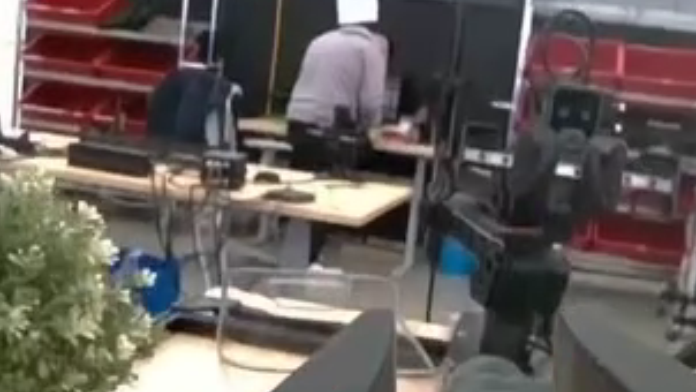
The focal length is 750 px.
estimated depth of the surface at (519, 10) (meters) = 4.332
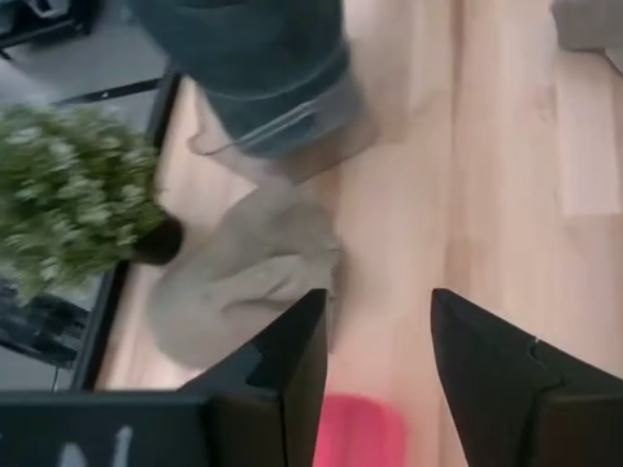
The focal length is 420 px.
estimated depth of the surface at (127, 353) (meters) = 0.489
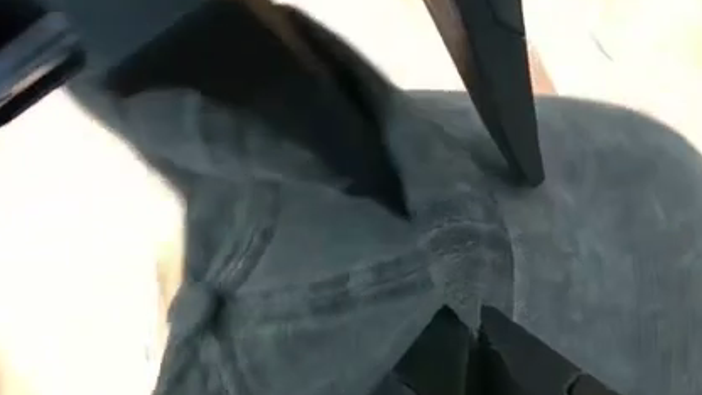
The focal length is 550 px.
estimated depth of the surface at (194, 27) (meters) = 0.095
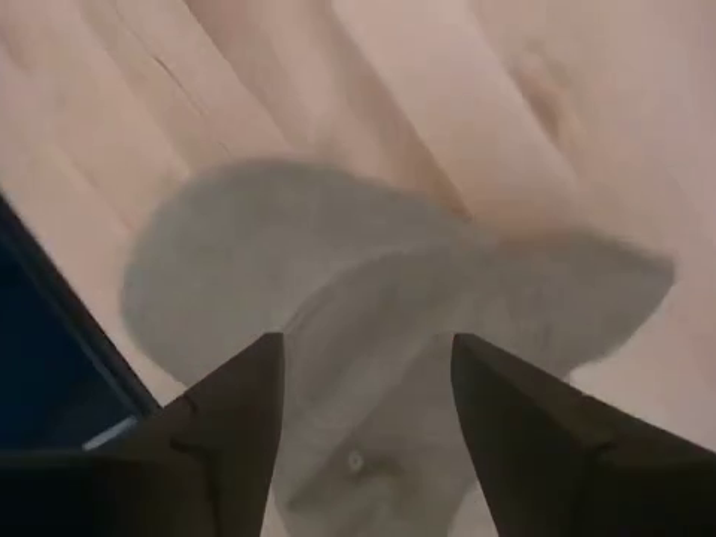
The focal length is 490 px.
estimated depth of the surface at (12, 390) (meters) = 0.301
